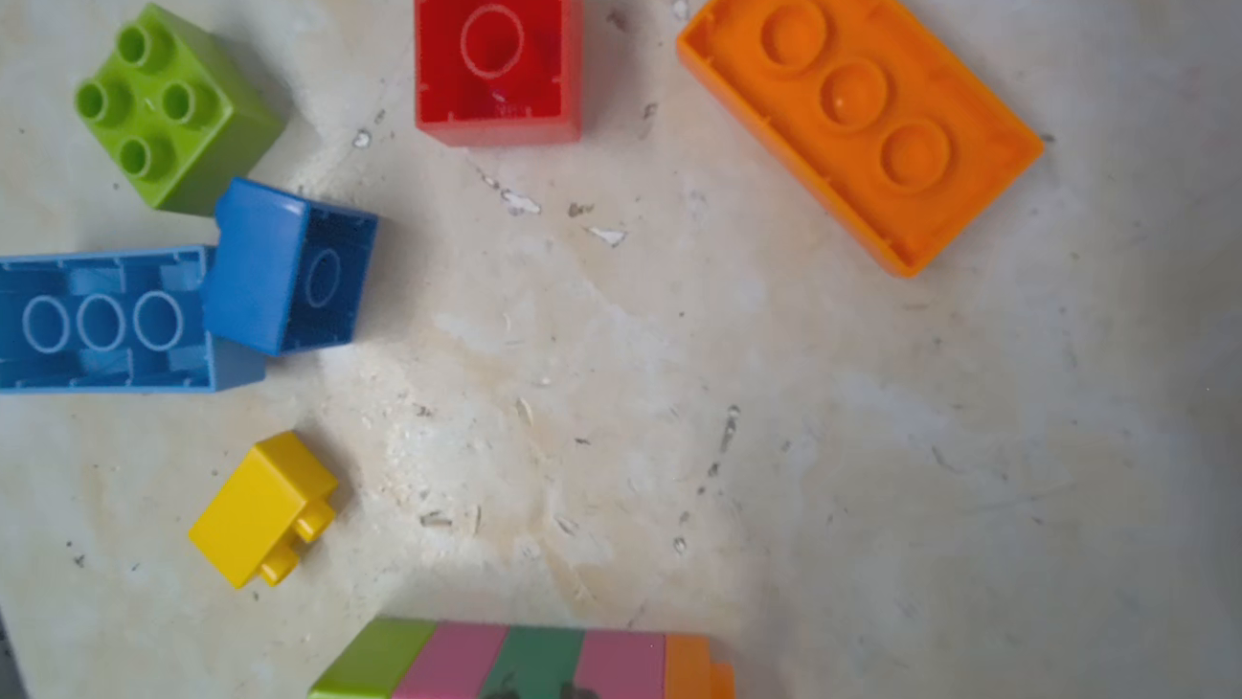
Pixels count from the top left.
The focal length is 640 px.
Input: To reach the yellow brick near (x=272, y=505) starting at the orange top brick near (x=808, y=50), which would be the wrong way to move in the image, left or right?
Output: right
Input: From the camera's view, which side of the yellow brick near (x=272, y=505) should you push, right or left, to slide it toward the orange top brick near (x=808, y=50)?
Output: left
